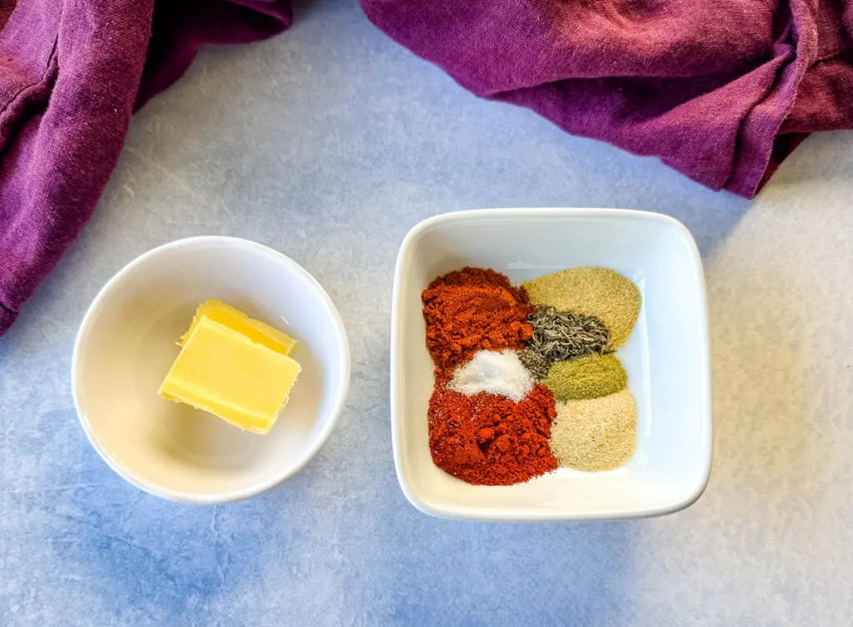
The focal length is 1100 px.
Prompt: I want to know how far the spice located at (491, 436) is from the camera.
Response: 36.1 cm, roughly.

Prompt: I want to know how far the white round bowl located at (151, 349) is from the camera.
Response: 37.1 cm, roughly.

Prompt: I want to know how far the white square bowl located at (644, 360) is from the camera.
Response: 38.2 cm, roughly.

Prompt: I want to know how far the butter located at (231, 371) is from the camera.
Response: 35.1 cm, roughly.

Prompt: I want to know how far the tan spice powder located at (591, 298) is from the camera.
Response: 37.7 cm, roughly.

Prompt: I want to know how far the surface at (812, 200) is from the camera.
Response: 39.3 cm, roughly.

